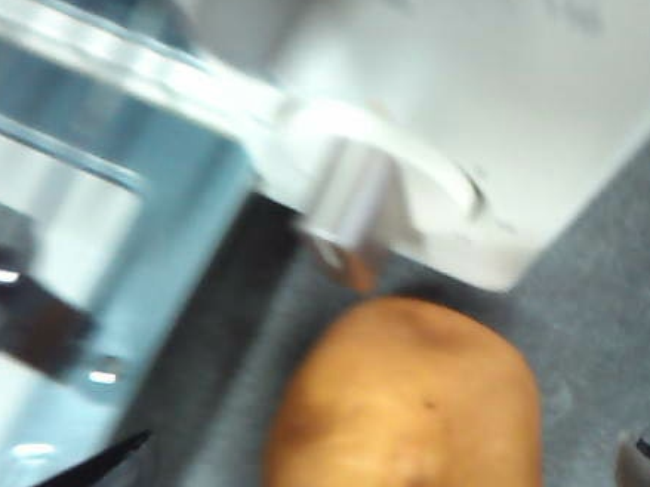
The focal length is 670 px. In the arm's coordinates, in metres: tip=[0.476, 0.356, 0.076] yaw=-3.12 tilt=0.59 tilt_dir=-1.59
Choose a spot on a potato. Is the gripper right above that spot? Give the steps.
Potato: pixel (403, 486)
Going straight down, the gripper lands at: (399, 449)
Error right in the image ≈ 0.001 m
Error up in the image ≈ -0.007 m
Image right, in the arm's axes = (cos(yaw), sin(yaw)) = (cos(-3.12), sin(-3.12)) = (-1.000, -0.022)
Image up, in the arm's axes = (-sin(yaw), cos(yaw)) = (0.022, -1.000)
Move = error right × image right + error up × image up = 0.001 × (-1.000, -0.022) + (-0.007) × (0.022, -1.000) = (-0.001, 0.007) m
Goal = tip + move = (0.476, 0.356) + (-0.001, 0.007) = (0.475, 0.363) m
Distance to move = √((-0.001)² + 0.007²) = 0.007 m
Lined up (within 0.02 m)? 0.007 < 0.02, so yes
